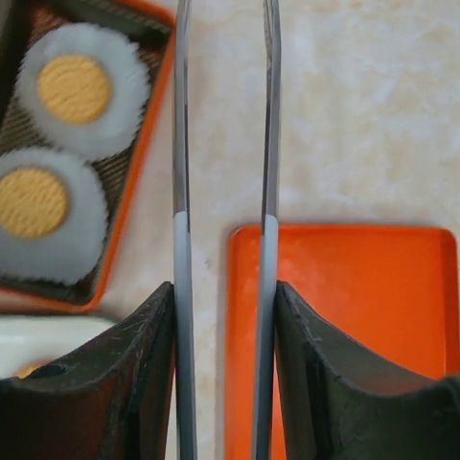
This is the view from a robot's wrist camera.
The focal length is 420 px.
**How wide is the orange cookie at (73, 79), so I know how far to open the claw?**
49 mm

**Checking: how far is the orange cookie at (73, 79) from my camera right now?**
287 mm

